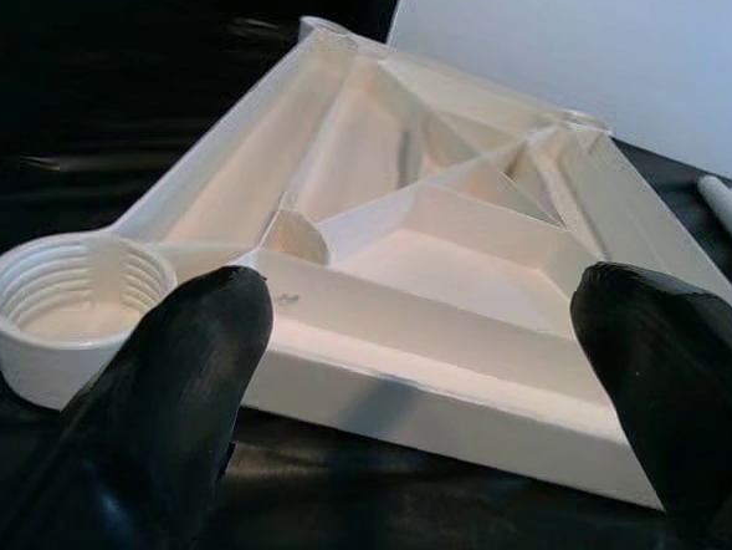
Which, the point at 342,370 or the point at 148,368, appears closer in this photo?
the point at 148,368

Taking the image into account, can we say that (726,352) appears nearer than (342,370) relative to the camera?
Yes

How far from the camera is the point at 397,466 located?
18.0 centimetres

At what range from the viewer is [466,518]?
0.569ft

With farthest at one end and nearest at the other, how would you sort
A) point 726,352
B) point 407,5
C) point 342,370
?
1. point 407,5
2. point 342,370
3. point 726,352

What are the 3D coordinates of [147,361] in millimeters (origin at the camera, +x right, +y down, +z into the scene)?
(-28, 11, 65)

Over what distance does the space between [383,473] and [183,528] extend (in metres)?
0.12

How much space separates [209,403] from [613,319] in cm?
6.7

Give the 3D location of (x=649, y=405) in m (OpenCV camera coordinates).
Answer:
(0.043, 0.020, 0.076)

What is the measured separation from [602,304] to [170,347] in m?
0.07

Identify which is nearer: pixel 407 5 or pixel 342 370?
pixel 342 370

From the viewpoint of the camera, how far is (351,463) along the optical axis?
0.578 feet

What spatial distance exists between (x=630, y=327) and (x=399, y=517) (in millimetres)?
119

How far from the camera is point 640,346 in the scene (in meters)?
0.08

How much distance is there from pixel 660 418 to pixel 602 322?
0.79 inches

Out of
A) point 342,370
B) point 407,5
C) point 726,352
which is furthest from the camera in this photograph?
point 407,5

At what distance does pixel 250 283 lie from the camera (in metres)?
0.09

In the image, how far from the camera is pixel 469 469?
0.610 feet

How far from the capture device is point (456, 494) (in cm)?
17.8

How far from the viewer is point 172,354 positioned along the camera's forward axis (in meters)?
0.07

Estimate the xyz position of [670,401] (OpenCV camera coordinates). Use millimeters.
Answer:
(44, 18, 71)

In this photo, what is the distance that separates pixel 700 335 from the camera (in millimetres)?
67
